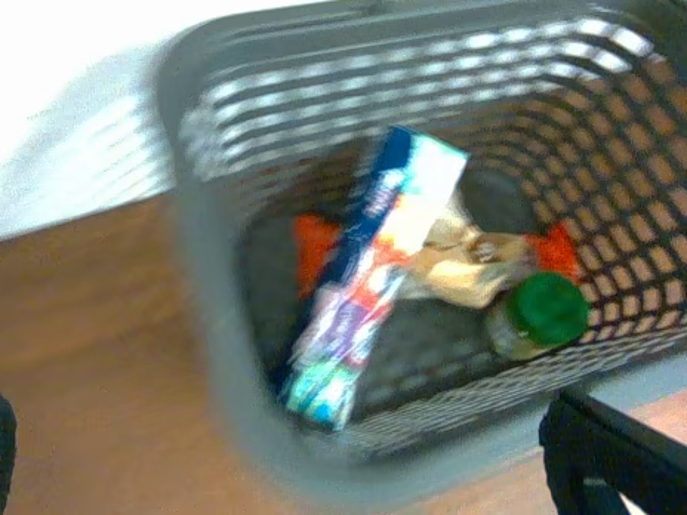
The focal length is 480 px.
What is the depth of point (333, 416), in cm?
41.4
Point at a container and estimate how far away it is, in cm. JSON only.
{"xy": [590, 83], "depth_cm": 44.4}
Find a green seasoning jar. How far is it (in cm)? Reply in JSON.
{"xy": [538, 320], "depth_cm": 43.3}
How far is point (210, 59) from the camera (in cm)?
32.3
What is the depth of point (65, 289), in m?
0.52
